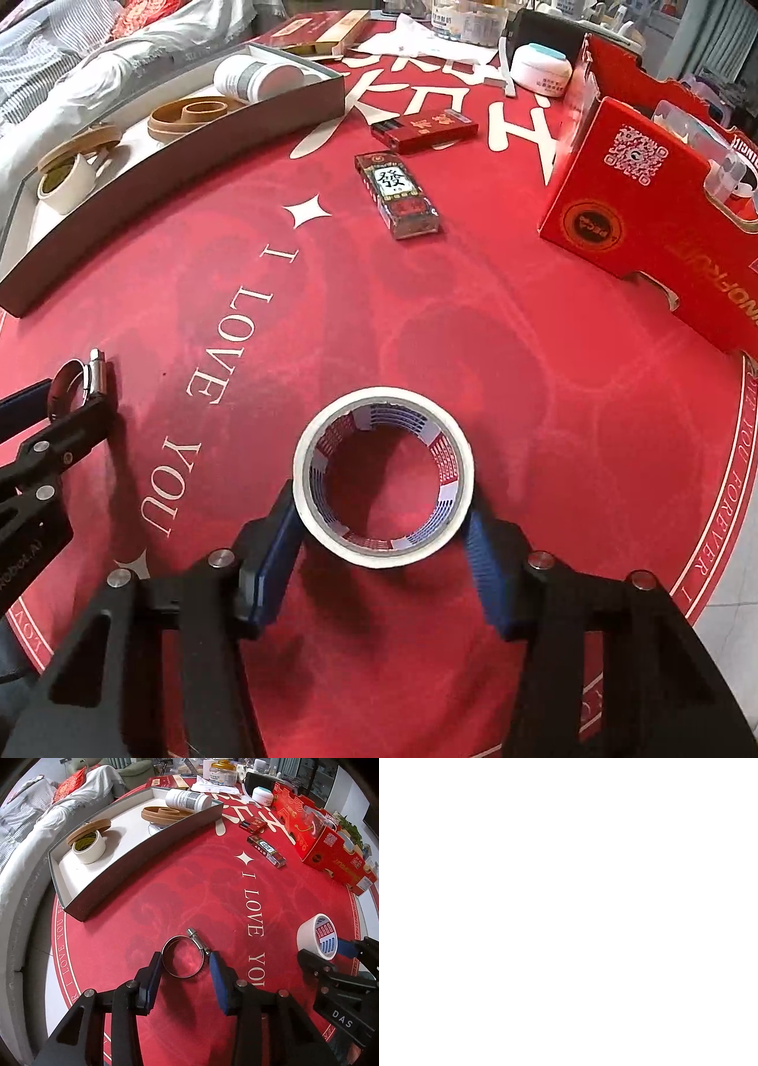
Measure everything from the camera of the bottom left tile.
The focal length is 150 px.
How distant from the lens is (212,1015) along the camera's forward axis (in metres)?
0.107

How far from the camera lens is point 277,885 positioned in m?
0.160

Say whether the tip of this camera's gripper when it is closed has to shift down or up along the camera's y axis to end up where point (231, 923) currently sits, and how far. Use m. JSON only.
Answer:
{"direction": "up", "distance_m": 0.032}

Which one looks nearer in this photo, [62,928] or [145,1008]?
[145,1008]

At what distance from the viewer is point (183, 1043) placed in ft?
0.315

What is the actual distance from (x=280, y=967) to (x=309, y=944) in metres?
0.039

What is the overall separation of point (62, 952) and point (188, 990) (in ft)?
0.515

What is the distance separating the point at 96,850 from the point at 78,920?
0.103 meters

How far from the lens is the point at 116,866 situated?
5.37 inches

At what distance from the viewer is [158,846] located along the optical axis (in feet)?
0.543

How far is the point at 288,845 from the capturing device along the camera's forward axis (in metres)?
0.199

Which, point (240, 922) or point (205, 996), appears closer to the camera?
point (205, 996)

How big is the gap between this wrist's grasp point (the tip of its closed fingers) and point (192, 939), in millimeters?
18

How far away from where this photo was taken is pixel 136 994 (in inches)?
2.65

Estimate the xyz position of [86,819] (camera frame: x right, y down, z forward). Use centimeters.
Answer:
(-20.6, -20.8, 19.5)

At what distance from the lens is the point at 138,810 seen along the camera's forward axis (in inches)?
9.46

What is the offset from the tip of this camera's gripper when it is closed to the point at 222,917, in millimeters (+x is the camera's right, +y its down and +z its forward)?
(37, -37, 13)

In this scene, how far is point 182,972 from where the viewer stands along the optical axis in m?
0.123

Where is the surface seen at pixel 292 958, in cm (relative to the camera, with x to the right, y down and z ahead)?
(11.5, 4.2, 12.3)

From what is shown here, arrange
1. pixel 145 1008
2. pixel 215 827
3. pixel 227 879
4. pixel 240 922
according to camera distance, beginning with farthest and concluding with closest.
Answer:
pixel 215 827
pixel 227 879
pixel 240 922
pixel 145 1008

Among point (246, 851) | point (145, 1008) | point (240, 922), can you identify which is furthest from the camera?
point (246, 851)

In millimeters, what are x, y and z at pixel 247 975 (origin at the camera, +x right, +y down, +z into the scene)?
(57, 52, 120)

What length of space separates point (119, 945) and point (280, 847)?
283 millimetres

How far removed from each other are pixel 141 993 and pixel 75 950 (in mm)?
122

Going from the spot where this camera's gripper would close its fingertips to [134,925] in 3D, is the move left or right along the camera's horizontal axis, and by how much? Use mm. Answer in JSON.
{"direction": "left", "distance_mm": 52}

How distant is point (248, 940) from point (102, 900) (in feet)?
0.548

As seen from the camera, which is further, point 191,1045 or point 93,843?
point 93,843
